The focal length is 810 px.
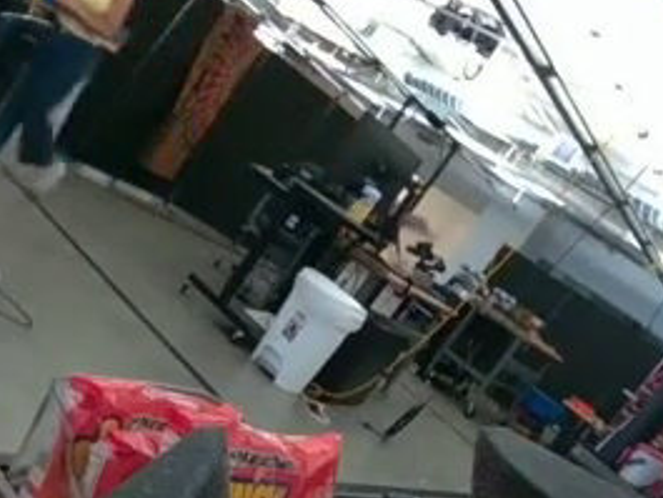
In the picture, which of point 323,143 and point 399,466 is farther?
point 323,143

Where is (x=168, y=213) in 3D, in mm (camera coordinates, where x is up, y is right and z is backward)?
(228, -1093, -5401)

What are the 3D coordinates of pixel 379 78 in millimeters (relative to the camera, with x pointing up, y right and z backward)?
(1071, 290, -5298)

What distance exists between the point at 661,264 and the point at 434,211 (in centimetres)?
135.3

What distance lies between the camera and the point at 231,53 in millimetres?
5268

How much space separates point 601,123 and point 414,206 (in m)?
1.18

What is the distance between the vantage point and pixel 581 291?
195.14 inches

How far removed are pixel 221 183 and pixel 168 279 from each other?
0.75 m

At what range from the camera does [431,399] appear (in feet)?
17.02

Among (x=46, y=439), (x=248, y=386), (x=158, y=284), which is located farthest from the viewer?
(x=158, y=284)

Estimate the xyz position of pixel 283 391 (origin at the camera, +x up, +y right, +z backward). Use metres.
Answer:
(-0.759, -0.257, -4.249)

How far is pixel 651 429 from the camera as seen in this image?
1.14 metres

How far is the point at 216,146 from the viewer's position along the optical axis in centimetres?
525.8

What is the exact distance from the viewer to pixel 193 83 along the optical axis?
17.549ft

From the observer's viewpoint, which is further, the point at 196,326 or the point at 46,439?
the point at 196,326

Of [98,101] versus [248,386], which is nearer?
[248,386]

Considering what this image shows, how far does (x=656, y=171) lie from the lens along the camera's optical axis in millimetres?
4713

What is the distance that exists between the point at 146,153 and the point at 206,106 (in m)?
0.53

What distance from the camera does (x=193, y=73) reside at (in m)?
5.36

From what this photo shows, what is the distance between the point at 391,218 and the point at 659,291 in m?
1.63

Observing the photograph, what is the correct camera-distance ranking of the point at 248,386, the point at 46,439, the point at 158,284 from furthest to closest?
the point at 158,284 → the point at 248,386 → the point at 46,439

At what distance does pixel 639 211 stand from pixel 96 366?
321.4 cm

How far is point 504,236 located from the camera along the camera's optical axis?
16.754 feet
